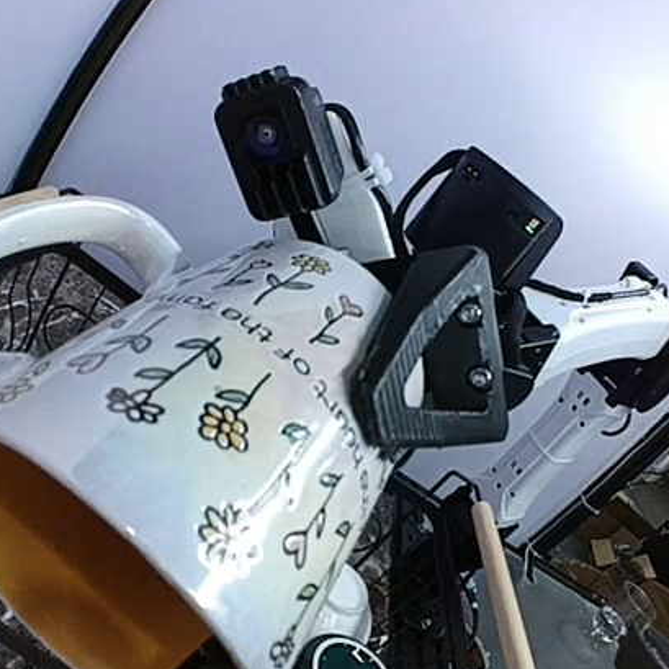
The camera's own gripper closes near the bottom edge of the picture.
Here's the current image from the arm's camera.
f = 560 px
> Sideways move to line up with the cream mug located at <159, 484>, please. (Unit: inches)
1.7 in left
